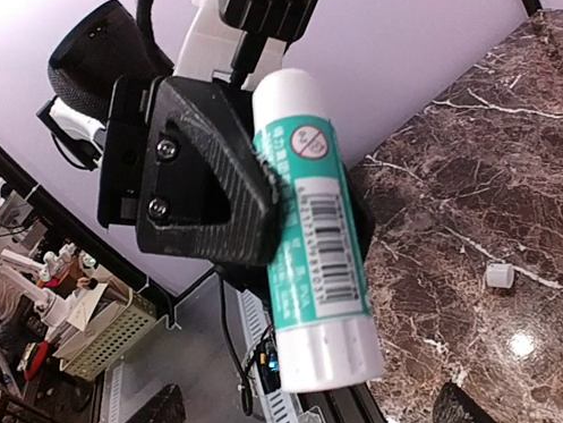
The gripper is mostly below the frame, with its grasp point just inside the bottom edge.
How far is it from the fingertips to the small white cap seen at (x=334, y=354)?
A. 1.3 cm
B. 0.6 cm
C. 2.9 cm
C
